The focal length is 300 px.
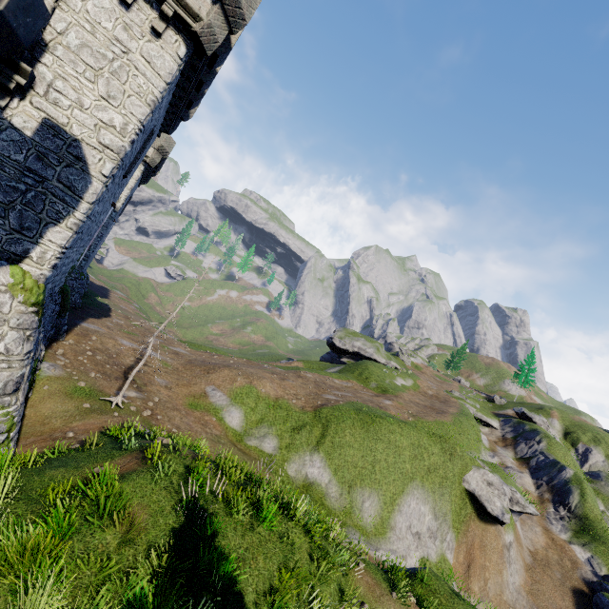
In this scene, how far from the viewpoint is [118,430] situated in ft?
39.3

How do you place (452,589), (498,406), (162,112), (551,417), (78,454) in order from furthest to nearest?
(498,406)
(551,417)
(162,112)
(452,589)
(78,454)

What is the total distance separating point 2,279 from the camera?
8742 millimetres

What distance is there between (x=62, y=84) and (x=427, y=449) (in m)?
27.1

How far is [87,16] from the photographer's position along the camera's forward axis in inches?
362

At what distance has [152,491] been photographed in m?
7.97

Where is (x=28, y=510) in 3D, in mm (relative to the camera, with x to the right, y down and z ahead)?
(-6245, 4654, 6879)

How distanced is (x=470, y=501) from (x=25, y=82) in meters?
30.3

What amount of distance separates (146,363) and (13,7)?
63.6 ft

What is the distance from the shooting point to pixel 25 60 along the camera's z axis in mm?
8594

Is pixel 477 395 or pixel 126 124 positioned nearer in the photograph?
pixel 126 124

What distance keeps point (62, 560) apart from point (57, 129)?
11.1m

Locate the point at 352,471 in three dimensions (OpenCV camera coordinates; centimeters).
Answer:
(322, 1119, 2041)

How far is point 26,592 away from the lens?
202 inches

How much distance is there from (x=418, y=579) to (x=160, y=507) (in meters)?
10.4

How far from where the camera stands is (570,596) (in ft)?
64.4

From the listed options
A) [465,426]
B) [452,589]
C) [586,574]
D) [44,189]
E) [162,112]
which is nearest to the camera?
[44,189]

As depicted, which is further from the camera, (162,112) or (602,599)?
(602,599)

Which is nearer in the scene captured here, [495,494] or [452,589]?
[452,589]

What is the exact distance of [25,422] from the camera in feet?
39.7

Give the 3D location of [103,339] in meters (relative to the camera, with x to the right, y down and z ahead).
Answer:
(-14.24, 2.46, 21.55)

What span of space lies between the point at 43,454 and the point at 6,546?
499 cm

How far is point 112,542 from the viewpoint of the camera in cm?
654
